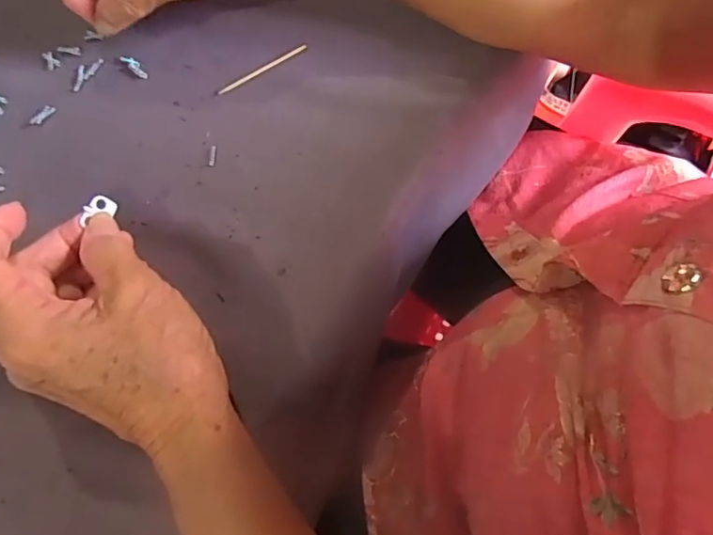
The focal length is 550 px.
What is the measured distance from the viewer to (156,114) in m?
0.332

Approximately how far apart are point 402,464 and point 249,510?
0.142 metres

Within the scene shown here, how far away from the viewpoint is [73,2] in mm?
305

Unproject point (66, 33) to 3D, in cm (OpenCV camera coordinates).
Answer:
(-17.9, -14.6, 34.2)

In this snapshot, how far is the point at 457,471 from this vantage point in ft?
1.032

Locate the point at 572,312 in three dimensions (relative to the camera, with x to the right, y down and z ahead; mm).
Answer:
(108, 22, 269)

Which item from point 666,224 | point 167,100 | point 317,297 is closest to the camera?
point 666,224

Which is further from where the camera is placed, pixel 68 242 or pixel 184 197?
pixel 184 197

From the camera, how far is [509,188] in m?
0.400

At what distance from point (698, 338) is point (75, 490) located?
0.280 meters

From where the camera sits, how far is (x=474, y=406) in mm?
308

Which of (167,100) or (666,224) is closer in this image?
(666,224)

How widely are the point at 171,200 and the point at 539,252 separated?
0.696 feet

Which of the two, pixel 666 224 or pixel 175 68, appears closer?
pixel 666 224

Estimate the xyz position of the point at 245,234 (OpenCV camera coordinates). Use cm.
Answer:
(-6.1, -1.9, 30.6)

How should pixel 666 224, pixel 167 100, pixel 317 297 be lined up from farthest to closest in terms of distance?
pixel 167 100
pixel 317 297
pixel 666 224

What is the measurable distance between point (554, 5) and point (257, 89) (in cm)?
18.0

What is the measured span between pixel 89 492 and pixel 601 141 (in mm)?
406

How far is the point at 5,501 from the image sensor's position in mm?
283

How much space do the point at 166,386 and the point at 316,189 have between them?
0.438 ft

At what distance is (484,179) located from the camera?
0.396m

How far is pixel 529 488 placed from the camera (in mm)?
269

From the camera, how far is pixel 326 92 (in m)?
0.323
